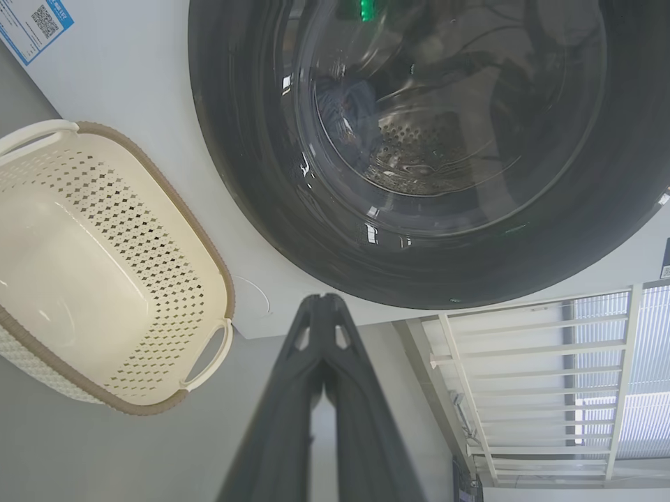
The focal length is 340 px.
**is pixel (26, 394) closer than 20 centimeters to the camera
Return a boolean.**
false

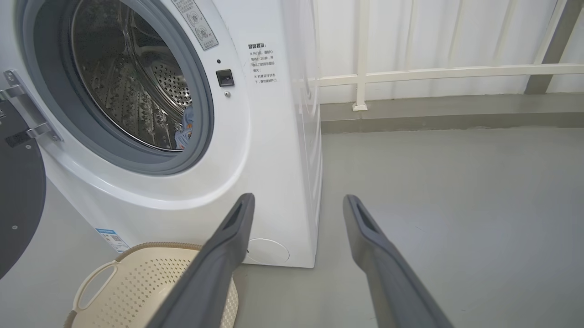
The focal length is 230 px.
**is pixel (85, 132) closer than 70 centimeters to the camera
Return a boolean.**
true

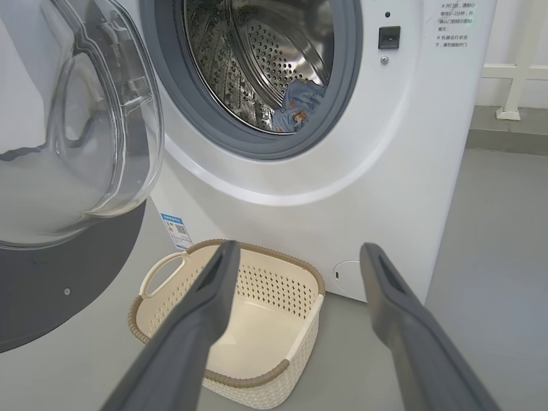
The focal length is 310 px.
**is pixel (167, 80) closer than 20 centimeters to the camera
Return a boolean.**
false

